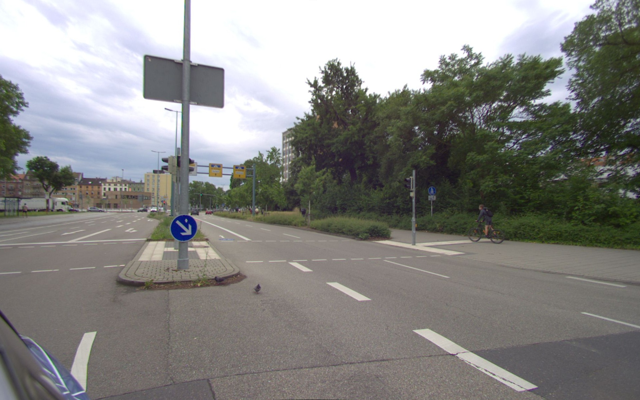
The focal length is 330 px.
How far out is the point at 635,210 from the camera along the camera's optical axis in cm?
1502

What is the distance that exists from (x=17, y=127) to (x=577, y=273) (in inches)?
1774

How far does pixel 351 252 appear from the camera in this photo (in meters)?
12.7

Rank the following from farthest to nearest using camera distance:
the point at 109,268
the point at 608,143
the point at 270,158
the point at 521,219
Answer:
the point at 270,158, the point at 608,143, the point at 521,219, the point at 109,268

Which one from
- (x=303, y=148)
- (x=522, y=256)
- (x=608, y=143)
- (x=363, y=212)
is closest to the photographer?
(x=522, y=256)

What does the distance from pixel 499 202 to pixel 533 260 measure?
28.5 ft

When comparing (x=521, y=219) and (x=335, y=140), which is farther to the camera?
(x=335, y=140)

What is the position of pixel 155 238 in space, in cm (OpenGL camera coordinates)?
(-669, -162, -1394)

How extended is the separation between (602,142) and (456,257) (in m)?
17.3

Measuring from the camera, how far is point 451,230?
68.4ft

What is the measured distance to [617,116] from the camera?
736 inches

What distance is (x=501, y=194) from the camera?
1951 centimetres

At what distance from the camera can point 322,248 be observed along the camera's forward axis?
1374 centimetres

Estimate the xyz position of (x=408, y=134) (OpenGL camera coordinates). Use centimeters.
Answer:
(803, 534, -2860)

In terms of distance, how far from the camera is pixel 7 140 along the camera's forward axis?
32.0 meters

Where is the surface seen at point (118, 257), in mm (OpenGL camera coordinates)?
(-5645, -1650, -9573)

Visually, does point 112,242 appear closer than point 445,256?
No

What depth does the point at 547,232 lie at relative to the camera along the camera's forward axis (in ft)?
52.4

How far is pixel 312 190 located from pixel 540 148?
620 inches

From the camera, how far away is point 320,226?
23.4m

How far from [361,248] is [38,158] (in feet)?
249

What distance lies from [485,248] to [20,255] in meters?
16.9

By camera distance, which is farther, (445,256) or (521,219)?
(521,219)
